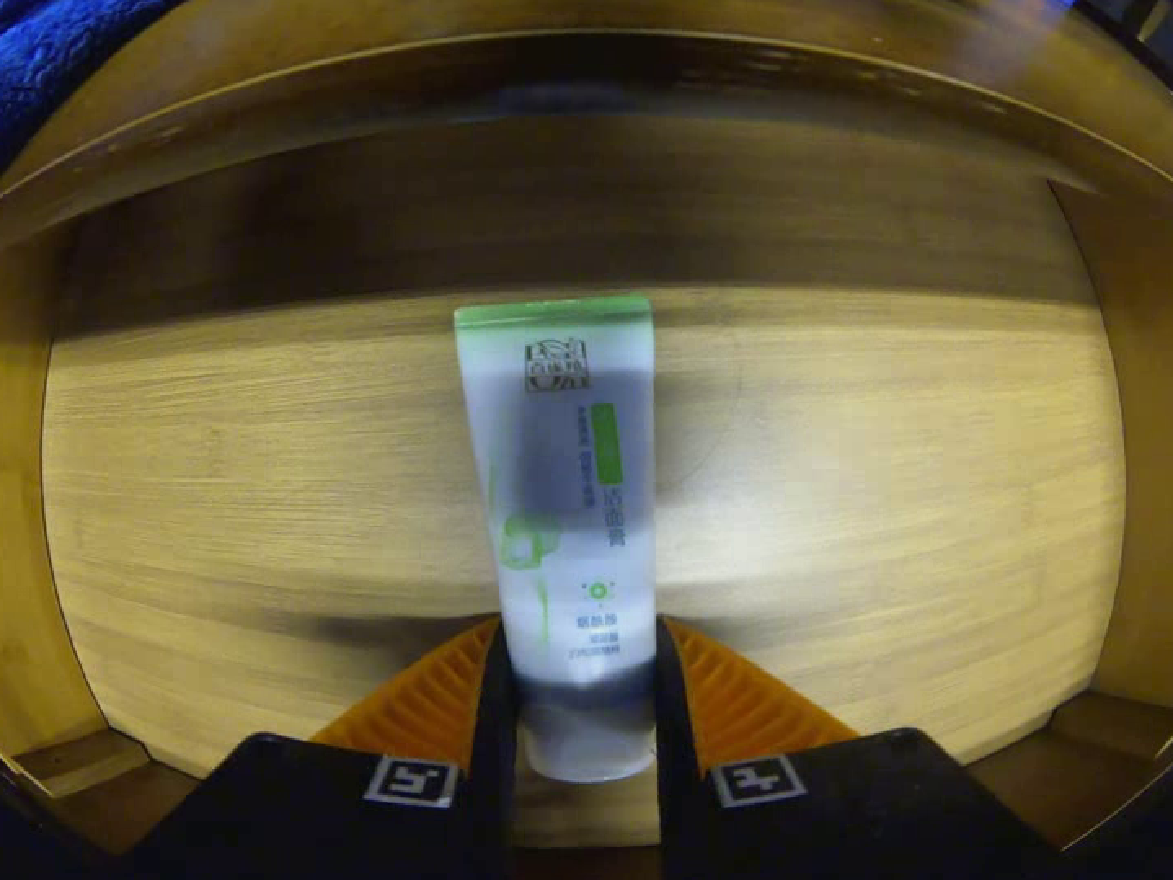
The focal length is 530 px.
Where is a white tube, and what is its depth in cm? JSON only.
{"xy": [558, 596], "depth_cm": 11.6}
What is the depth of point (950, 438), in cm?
16.0
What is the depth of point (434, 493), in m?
0.16
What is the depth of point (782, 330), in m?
0.16
